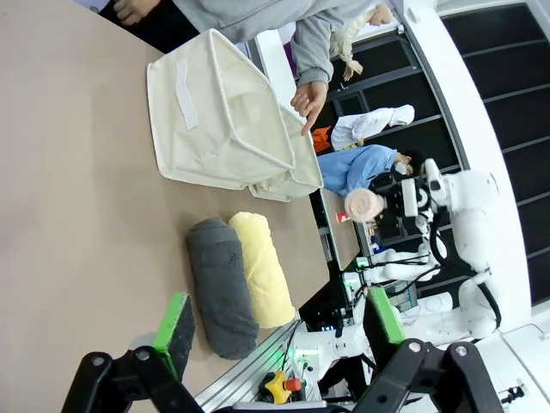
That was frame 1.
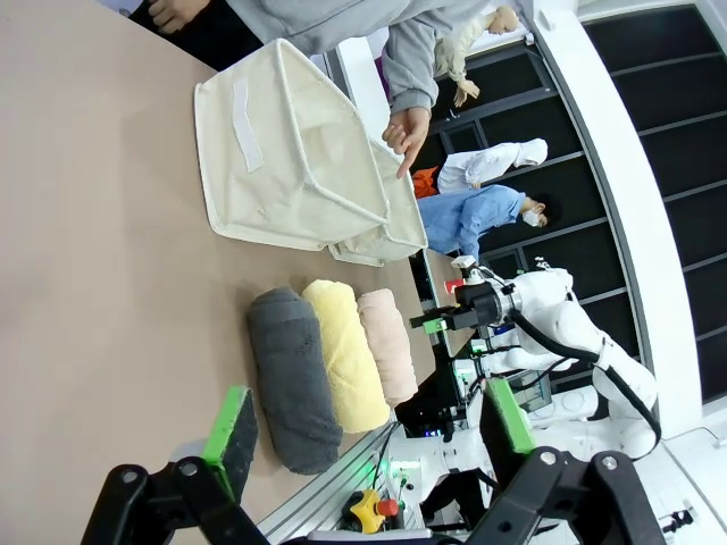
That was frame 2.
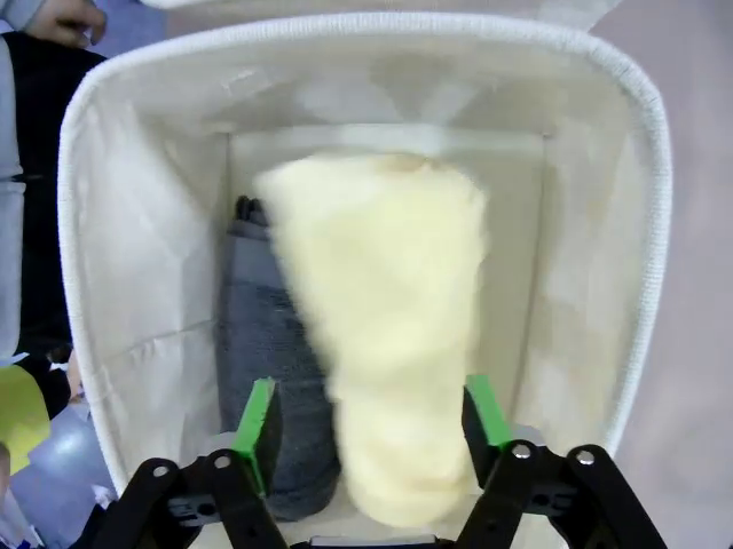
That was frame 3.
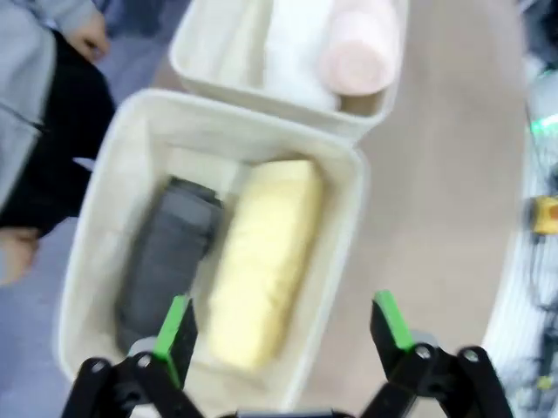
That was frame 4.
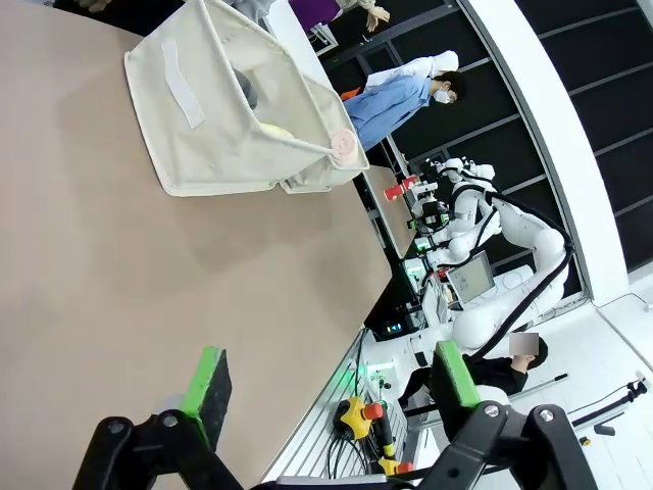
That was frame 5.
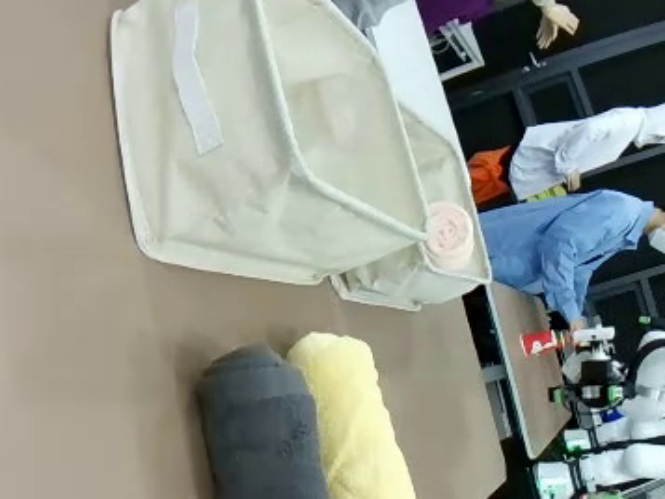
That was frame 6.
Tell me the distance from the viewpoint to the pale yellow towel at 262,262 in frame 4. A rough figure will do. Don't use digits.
Thirty-two centimetres.
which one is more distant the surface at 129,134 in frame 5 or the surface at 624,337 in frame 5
The surface at 624,337 in frame 5.
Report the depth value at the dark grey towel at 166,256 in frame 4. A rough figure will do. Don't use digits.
Thirty centimetres.
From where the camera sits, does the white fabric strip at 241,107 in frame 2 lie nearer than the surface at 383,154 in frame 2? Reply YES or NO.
YES.
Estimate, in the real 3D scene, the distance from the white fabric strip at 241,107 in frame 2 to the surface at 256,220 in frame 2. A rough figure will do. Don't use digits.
Fourteen centimetres.
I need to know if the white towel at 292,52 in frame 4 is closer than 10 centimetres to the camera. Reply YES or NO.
NO.
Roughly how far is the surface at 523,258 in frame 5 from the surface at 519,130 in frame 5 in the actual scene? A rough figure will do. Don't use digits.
One hundred fifty-one centimetres.
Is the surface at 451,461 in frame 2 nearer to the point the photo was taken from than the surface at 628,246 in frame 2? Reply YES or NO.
YES.
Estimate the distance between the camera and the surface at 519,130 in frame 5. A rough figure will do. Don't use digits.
Three hundred sixty-three centimetres.
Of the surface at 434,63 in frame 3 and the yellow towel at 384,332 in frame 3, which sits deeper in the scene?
The yellow towel at 384,332 in frame 3.
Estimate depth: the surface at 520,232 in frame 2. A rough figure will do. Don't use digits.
Four hundred five centimetres.
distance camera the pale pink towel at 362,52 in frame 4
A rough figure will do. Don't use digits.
Twenty-seven centimetres.
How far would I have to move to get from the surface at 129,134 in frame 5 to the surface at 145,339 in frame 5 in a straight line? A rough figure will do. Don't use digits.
Twenty-three centimetres.
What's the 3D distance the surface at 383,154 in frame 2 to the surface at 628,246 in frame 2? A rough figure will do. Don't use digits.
Three hundred fifty-three centimetres.
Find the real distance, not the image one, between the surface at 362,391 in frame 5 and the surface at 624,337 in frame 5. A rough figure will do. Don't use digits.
Three hundred seventeen centimetres.
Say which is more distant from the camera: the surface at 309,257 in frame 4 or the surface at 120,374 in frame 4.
The surface at 309,257 in frame 4.
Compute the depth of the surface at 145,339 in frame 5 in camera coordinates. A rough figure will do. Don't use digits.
Thirty centimetres.
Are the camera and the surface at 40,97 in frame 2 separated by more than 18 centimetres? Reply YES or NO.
YES.
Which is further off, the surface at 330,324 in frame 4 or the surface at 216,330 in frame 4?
The surface at 330,324 in frame 4.
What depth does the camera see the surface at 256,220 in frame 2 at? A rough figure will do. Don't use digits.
Forty-six centimetres.
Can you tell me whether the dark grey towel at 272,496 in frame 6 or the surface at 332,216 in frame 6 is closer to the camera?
The dark grey towel at 272,496 in frame 6.
